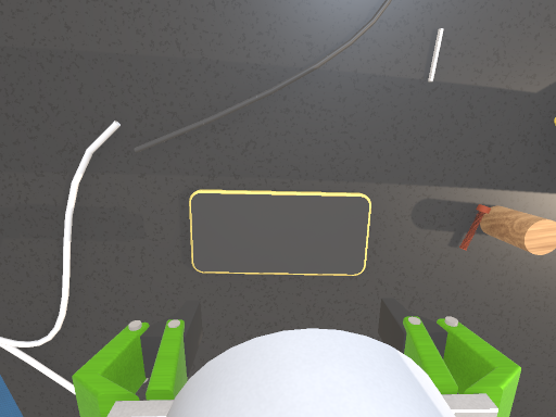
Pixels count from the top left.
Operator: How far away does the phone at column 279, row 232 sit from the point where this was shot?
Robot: about 23.9 cm
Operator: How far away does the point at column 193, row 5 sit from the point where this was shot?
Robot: about 21.0 cm
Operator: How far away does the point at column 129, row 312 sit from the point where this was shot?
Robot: about 26.2 cm
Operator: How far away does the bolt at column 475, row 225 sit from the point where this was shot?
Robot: about 24.0 cm
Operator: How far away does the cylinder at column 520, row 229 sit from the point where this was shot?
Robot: about 20.6 cm
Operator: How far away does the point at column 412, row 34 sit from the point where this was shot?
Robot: about 21.5 cm
